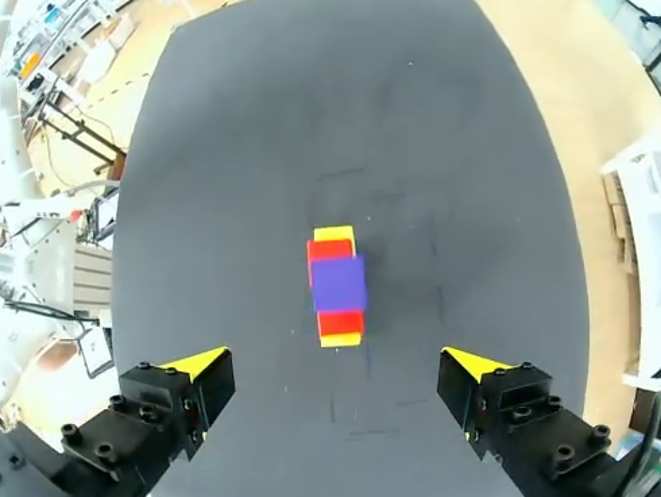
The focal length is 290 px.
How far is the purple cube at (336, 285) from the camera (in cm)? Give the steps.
Physical size ~ 3.5 cm
Edge pixels: (311, 287), (364, 283)
Apparent size = sqrt((364 - 311)**2 + (287 - 283)**2) = 53 px
Depth = focal length * physical size / apparent size = 290 * 3.5 / 53 = 19.2 cm
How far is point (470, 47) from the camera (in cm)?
34.9
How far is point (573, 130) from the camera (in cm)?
106.6
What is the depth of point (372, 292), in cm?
30.2
